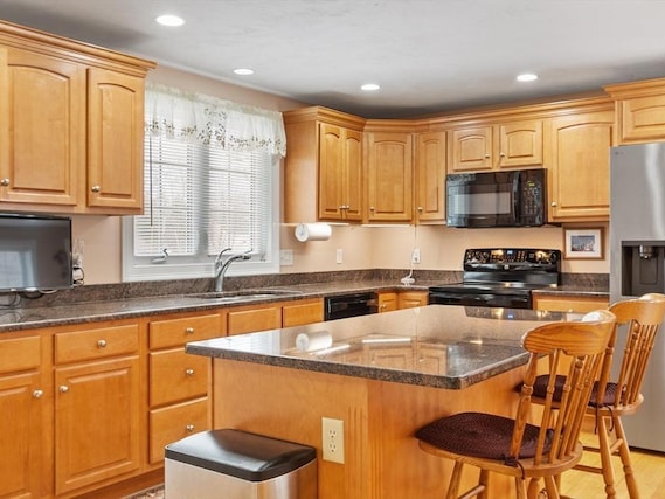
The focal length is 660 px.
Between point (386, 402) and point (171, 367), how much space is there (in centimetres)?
189

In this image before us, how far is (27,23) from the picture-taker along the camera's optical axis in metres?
3.46

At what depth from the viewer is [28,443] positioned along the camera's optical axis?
2.86 m

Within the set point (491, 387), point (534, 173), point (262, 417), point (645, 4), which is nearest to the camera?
point (262, 417)

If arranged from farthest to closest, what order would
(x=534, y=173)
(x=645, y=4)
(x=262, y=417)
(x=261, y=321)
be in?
(x=534, y=173), (x=261, y=321), (x=645, y=4), (x=262, y=417)

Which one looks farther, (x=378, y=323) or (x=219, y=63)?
(x=219, y=63)

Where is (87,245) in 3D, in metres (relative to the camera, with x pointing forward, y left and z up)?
(3.77, 1.39, 0.02)

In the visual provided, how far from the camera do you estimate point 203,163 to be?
14.9ft

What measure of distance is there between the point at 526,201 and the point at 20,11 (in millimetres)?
3457

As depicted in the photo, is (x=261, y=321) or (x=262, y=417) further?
(x=261, y=321)

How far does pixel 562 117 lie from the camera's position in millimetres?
4709

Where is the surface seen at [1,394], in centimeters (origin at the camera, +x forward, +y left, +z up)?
(276, 137, -60)

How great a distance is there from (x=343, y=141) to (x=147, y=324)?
243 centimetres

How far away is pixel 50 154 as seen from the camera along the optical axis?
3.20m

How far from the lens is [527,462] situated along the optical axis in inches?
69.7

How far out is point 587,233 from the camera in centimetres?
491

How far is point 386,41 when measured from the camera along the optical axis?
375 centimetres

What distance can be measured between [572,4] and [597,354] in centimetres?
206

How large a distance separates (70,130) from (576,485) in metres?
3.14

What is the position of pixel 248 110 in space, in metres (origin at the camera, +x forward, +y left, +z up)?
(4.73, 0.60, 0.99)

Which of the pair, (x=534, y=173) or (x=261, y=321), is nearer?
(x=261, y=321)

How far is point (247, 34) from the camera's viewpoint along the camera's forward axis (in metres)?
3.62

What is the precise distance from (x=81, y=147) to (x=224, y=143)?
135 centimetres
